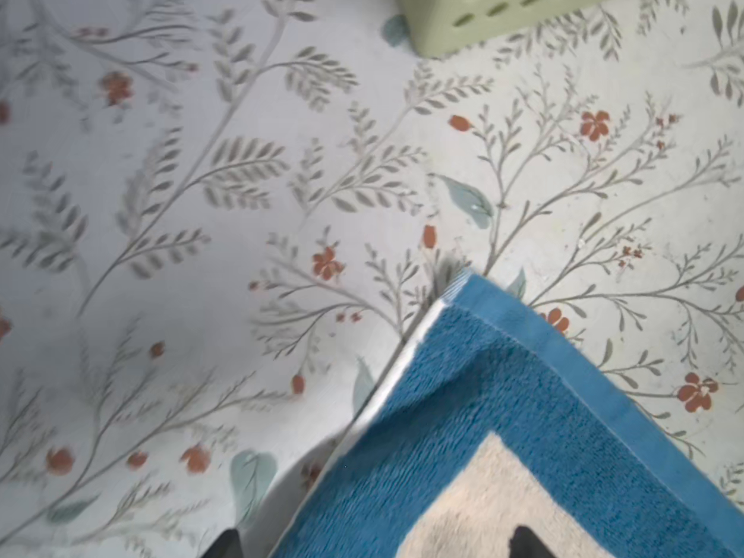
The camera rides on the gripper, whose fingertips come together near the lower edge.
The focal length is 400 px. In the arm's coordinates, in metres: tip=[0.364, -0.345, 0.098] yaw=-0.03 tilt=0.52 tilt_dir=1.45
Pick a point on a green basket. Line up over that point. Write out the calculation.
Green basket: at (463, 4)
Going straight down, the gripper lands at: (361, 464)
Gap right in the image ≈ 0.038 m
Gap up in the image ≈ 0.166 m
Image right, in the arm's axes = (cos(yaw), sin(yaw)) = (cos(-0.03), sin(-0.03)) = (1.000, -0.030)
Image up, in the arm's axes = (-sin(yaw), cos(yaw)) = (0.030, 1.000)
Move = gap right × image right + gap up × image up = 0.038 × (1.000, -0.030) + 0.166 × (0.030, 1.000) = (0.043, 0.165) m
New position = tip + move = (0.364, -0.345) + (0.043, 0.165) = (0.407, -0.180) m
Distance to move = √(0.043² + 0.165²) = 0.171 m
Already lined up (within 0.02 m)? 0.171 ≥ 0.02, so no
